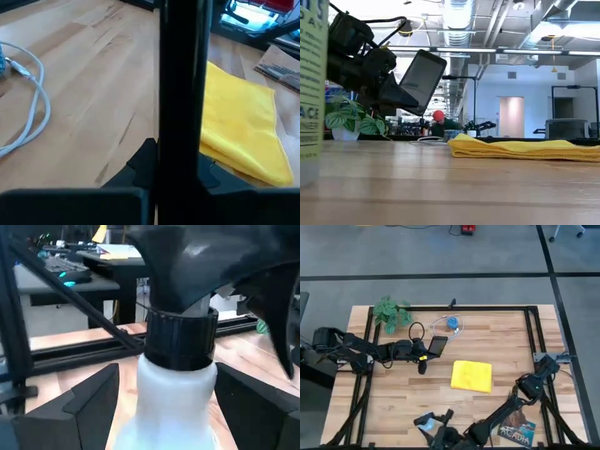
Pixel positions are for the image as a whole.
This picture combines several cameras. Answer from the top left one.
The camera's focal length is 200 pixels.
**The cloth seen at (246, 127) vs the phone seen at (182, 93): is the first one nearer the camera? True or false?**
False

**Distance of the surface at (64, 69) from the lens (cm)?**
Its depth is about 28.0 cm.

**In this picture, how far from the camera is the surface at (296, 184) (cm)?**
23.3 cm, roughly.

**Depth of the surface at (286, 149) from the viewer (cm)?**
Close to 27.5 cm.

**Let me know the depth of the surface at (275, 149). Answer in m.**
Somewhere near 0.241 m.

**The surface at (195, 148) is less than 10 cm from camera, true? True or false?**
True

